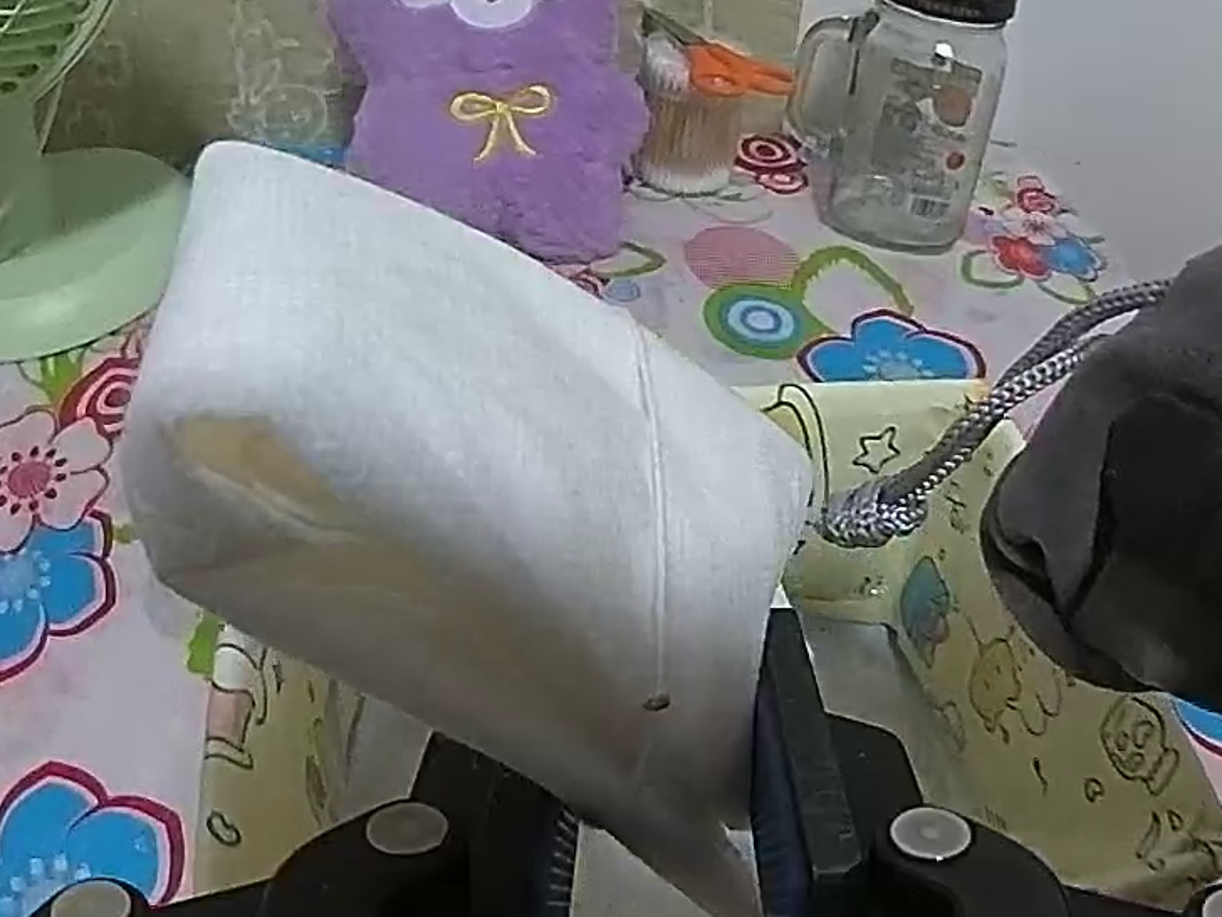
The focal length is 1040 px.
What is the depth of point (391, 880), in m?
0.070
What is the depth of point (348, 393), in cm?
7.1
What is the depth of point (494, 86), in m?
0.433
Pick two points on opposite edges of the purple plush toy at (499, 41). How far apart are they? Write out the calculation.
Real size ≈ 12.1 cm
Edge pixels: (355, 60), (616, 27)
Size in the image = √((616 − 355)² + (60 − 27)²) = 263 px
